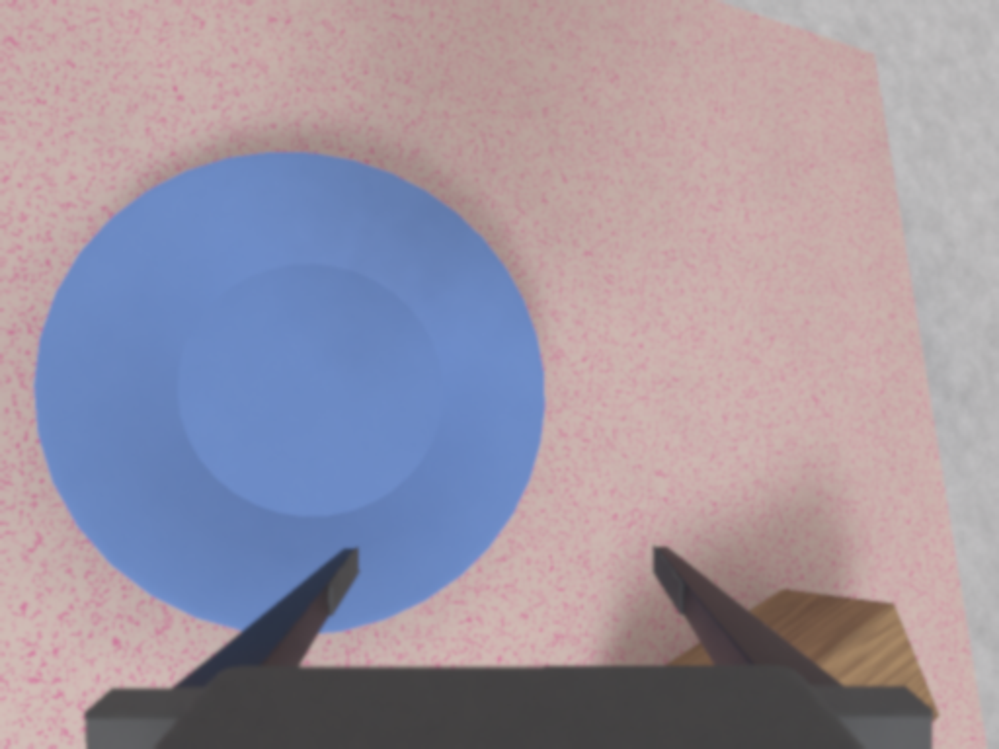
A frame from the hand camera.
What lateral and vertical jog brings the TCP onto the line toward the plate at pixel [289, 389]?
2.8 inches to the left; 1.4 inches up
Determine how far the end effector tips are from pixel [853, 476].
9.1 inches
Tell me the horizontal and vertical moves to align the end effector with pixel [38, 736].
5.0 inches to the left; 2.3 inches down
